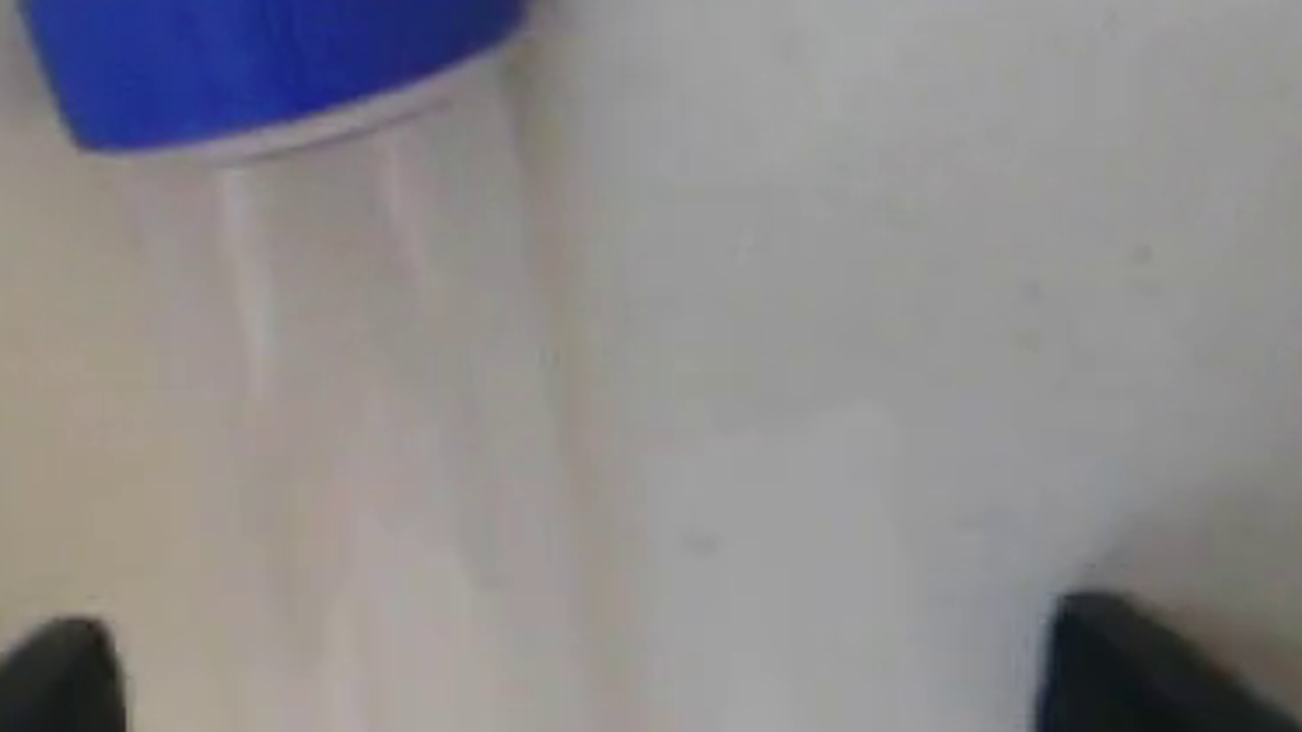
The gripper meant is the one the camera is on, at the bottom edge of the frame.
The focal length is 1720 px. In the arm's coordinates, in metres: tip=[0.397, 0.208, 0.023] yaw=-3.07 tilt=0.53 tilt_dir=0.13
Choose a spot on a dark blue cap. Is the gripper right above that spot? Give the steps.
Dark blue cap: at (281, 1)
Where the gripper would land: (685, 614)
Gap right in the picture ≈ -0.016 m
Gap up in the picture ≈ 0.051 m
Picture right, in the arm's axes = (cos(yaw), sin(yaw)) = (cos(-3.07), sin(-3.07)) = (-0.997, -0.072)
Picture up, in the arm's axes = (-sin(yaw), cos(yaw)) = (0.072, -0.997)
Move = gap right * picture right + gap up * picture up = -0.016 * (-0.997, -0.072) + 0.051 * (0.072, -0.997) = (0.020, -0.050) m
Target = tip + move = (0.397, 0.208) + (0.020, -0.050) = (0.417, 0.158) m
Length of the move = sqrt(0.020^2 + (-0.050)^2) = 0.054 m
Lined up (within 0.02 m)? 0.054 >= 0.02, so no
